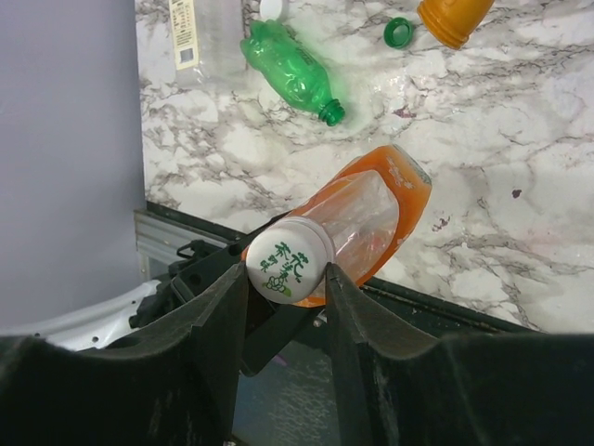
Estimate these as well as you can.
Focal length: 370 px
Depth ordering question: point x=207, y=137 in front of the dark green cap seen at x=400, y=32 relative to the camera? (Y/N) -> N.
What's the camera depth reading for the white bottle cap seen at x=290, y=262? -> 0.136m.
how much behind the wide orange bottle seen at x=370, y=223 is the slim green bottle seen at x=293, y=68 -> 0.254m.
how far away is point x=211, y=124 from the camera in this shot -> 0.598m.
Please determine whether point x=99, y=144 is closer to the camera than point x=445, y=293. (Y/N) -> N.
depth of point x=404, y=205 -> 0.180m.
